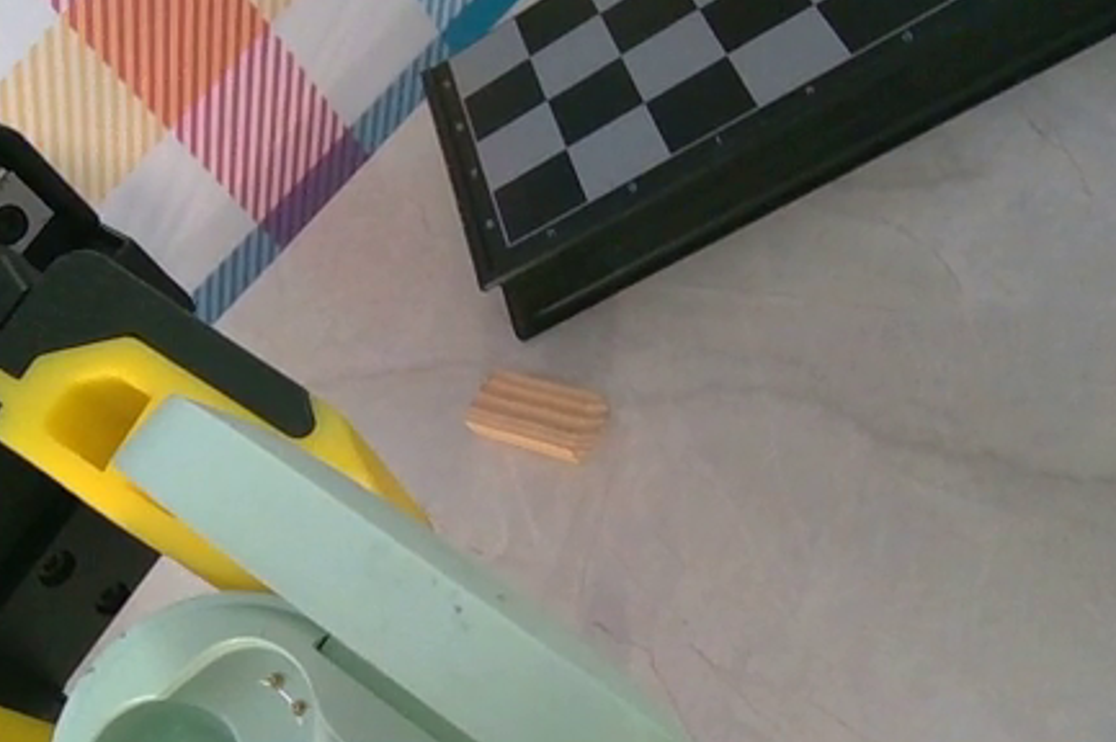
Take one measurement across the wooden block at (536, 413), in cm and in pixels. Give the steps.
Real size ≈ 3.3 cm
Edge pixels: (527, 450), (546, 381)
Size in the image = √((546 - 527)² + (450 - 381)²) = 72 px
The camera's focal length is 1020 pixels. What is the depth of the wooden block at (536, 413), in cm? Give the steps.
Depth = focal length · real size / size in the image = 1020 · 3.3 / 72 = 46.8 cm
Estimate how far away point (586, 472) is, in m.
0.436
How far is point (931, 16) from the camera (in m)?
0.398
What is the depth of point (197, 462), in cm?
9.4
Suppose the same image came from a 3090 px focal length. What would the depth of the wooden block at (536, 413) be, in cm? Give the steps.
Depth = focal length · real size / size in the image = 3090 · 3.3 / 72 = 141.6 cm
